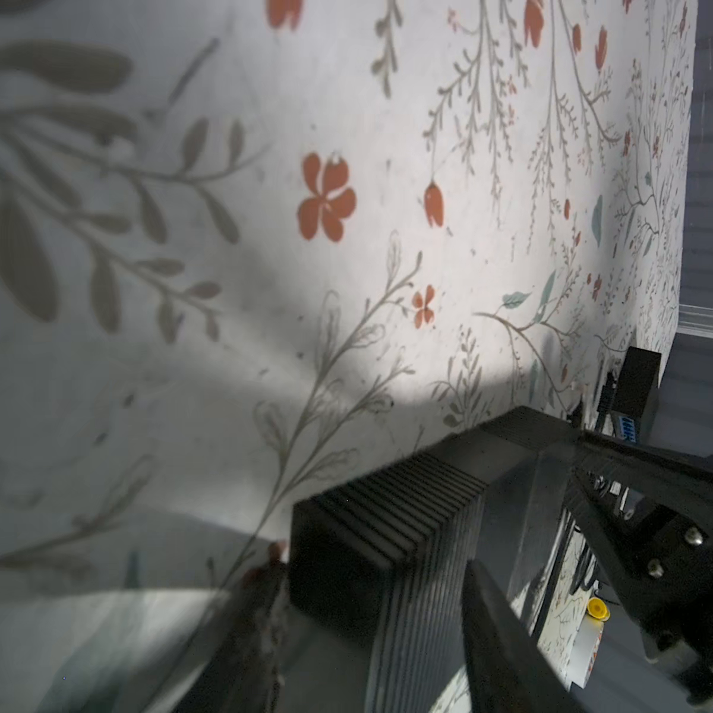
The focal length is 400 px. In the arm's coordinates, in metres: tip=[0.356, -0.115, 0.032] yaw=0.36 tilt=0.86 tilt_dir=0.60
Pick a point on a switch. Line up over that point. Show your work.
Switch: at (379, 556)
Spot straight below the gripper: (371, 588)
Error right in the picture ≈ -0.003 m
Error up in the picture ≈ 0.013 m
Picture right, in the arm's axes = (cos(yaw), sin(yaw)) = (cos(0.36), sin(0.36)) = (0.936, 0.352)
Picture up, in the arm's axes = (-sin(yaw), cos(yaw)) = (-0.352, 0.936)
Move = error right × picture right + error up × picture up = -0.003 × (0.936, 0.352) + 0.013 × (-0.352, 0.936) = (-0.007, 0.011) m
Target = tip + move = (0.356, -0.115) + (-0.007, 0.011) = (0.349, -0.104) m
Distance to move = √((-0.007)² + 0.011²) = 0.013 m
Lined up before the move (within 0.02 m)? 0.013 < 0.02, so yes
